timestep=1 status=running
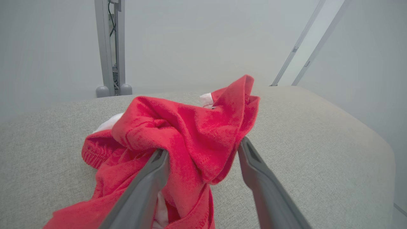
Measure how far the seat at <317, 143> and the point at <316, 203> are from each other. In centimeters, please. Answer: 15.8 centimeters
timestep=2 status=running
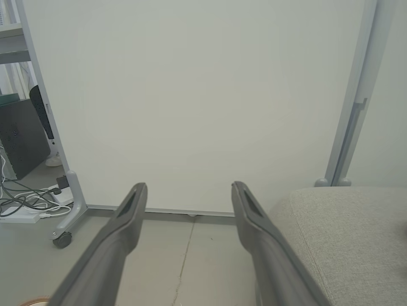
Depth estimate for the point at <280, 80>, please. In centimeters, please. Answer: 62.2 centimeters
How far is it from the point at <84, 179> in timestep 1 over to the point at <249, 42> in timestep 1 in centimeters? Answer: 85.7 centimeters
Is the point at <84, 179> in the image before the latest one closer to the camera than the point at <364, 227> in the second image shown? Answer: yes
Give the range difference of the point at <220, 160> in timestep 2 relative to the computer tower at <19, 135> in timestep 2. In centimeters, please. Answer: -52.0 centimeters
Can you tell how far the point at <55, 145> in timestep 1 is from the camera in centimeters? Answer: 18.5 centimeters
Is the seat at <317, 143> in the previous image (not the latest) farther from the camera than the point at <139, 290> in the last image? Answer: no
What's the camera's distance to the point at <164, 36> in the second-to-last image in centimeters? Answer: 56.2 centimeters
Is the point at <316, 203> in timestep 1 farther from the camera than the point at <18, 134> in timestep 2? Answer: no
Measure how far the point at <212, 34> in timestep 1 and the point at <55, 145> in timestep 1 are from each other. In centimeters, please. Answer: 64.2 centimeters
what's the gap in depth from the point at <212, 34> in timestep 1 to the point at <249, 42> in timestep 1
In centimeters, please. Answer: 14.4 centimeters
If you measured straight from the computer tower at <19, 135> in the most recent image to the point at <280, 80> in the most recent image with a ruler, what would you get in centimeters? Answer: 156.2 centimeters
